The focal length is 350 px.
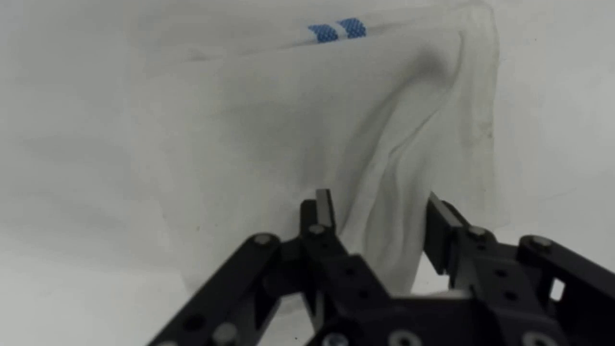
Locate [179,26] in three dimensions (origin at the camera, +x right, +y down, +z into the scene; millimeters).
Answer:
(-57, -65, 155)

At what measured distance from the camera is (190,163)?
0.171m

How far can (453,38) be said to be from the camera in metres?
0.179

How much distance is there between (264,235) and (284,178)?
0.067m

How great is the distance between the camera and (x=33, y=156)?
15.4 centimetres

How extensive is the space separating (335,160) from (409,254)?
0.061 m

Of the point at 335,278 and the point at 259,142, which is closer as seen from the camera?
the point at 335,278

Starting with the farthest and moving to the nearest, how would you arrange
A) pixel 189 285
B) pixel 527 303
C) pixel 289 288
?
1. pixel 189 285
2. pixel 289 288
3. pixel 527 303

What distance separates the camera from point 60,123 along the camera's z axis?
0.503 ft

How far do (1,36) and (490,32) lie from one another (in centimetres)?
22.5

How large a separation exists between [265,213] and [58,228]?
0.322ft

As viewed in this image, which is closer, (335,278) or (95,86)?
(335,278)

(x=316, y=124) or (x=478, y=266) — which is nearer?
(x=478, y=266)

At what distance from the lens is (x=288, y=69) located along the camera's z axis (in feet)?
0.534

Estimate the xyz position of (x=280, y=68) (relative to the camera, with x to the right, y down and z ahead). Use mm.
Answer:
(-13, -49, 162)

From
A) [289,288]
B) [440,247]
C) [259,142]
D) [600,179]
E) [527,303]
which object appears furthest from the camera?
[600,179]

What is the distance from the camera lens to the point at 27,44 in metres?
0.141

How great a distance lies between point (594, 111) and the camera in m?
0.259

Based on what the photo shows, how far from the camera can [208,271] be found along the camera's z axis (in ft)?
0.640

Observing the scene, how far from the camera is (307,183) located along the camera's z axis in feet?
0.620

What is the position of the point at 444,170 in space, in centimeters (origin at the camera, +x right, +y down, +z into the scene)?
(7.7, -0.2, 20.3)

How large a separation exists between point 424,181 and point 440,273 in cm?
5.2

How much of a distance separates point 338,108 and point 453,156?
7.6cm
